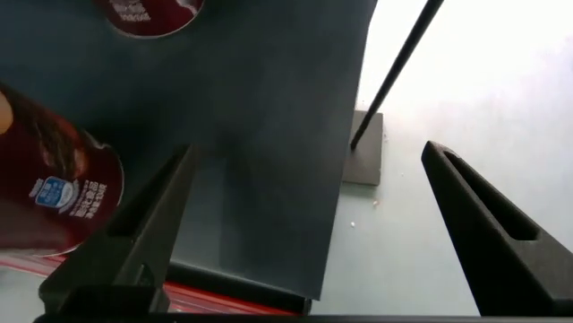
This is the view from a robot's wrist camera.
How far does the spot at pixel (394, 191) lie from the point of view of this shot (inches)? About 44.6 inches.
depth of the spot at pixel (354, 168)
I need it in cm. About 110.9 centimeters.
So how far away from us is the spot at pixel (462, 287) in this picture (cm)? About 104.3 centimeters.
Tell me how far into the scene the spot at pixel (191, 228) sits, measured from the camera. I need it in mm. About 158 millimeters.
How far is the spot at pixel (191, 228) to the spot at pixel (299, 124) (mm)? About 84 millimeters.
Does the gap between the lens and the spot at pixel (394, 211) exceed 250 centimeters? Nope.
